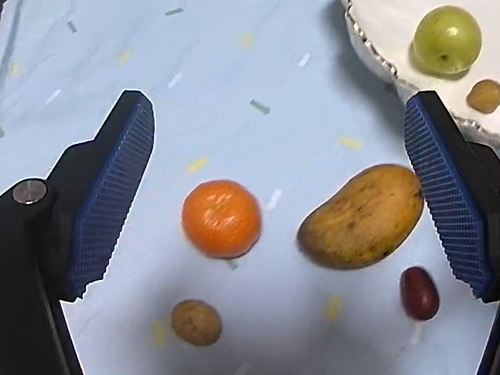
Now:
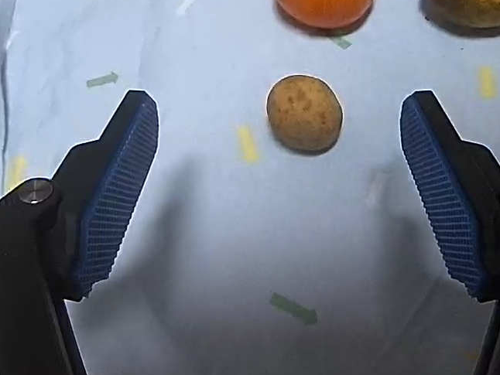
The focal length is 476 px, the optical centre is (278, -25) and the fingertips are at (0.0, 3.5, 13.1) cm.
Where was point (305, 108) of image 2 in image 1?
[193, 329]
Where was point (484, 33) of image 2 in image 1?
[340, 270]
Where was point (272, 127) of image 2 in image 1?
[174, 329]
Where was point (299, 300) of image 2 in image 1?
out of view
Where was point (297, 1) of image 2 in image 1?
[197, 240]
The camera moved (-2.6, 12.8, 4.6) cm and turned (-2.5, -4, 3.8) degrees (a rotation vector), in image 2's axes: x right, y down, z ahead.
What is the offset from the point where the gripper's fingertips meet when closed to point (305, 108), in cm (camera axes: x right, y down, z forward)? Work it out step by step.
Same point in image 1: (193, 329)
Lens distortion: too large to triangulate
Depth by eye: about 15.3 cm
Right of the camera = (x - centre x) * depth / focal length = (305 - 278) * 15.3 / 476 = 0.9 cm
Down from the camera = (y - centre y) * depth / focal length = (108 - (-25)) * 15.3 / 476 = 4.3 cm
Offset = (right, down, depth) - fingertips = (0.9, 4.3, 15.3) - (0.0, 3.5, 13.1) = (0.9, 0.8, 2.2) cm
Is that point where the fingertips would close? no
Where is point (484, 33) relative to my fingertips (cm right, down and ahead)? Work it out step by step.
Same point in image 1: (340, 270)
Lens distortion: too large to triangulate
Depth by eye: about 19.1 cm
Right of the camera: about 8.9 cm
Down from the camera: about 2.5 cm
Offset = (right, down, depth) - fingertips = (8.9, 2.5, 19.1) - (0.0, 3.5, 13.1) = (8.9, -1.0, 6.0) cm
Is that point where the fingertips would close? no
